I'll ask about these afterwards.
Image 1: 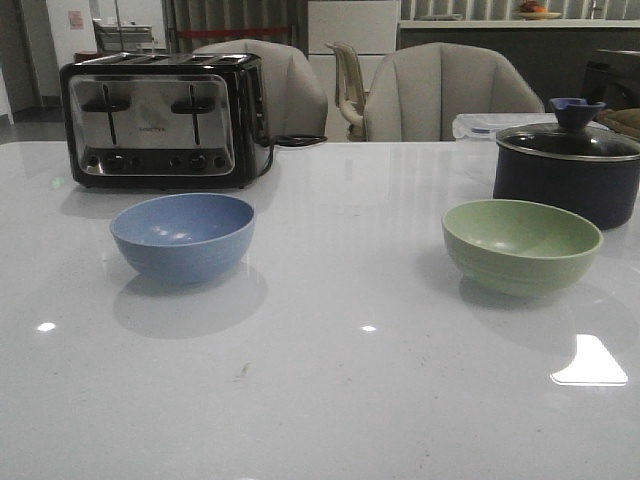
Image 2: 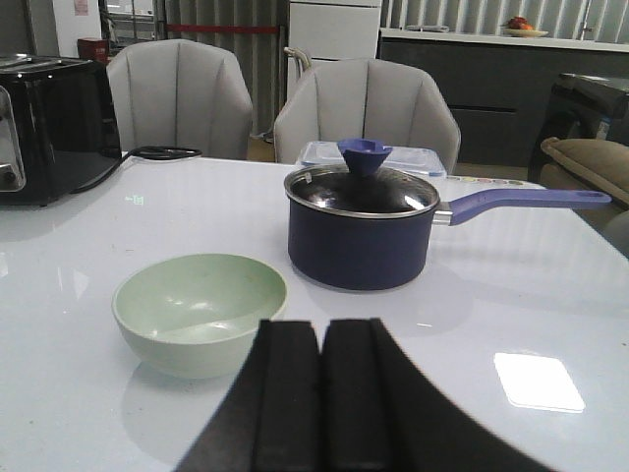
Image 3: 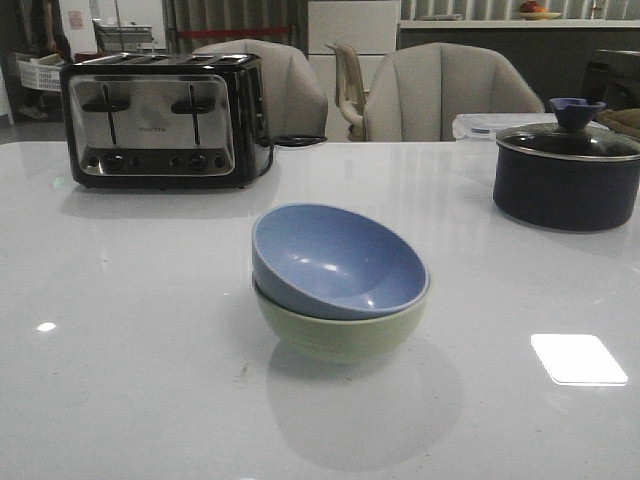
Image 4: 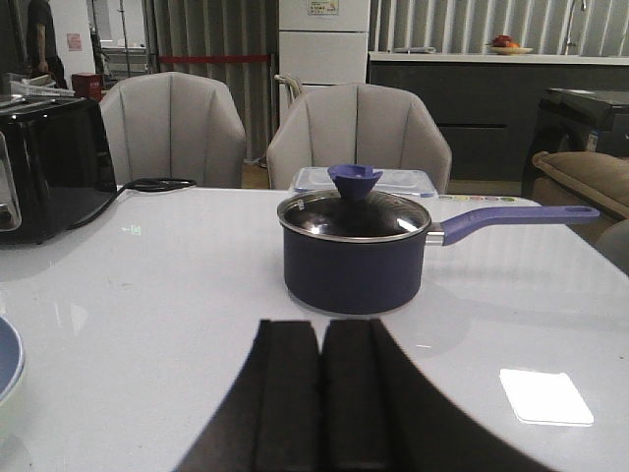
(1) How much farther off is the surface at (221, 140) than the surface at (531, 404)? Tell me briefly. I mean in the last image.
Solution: Roughly 109.9 centimetres farther from the camera.
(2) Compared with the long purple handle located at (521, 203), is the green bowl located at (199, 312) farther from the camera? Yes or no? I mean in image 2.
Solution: no
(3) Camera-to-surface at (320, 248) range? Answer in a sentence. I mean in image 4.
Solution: That's 48.3 centimetres.
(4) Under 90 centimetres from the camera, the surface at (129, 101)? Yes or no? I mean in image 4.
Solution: no
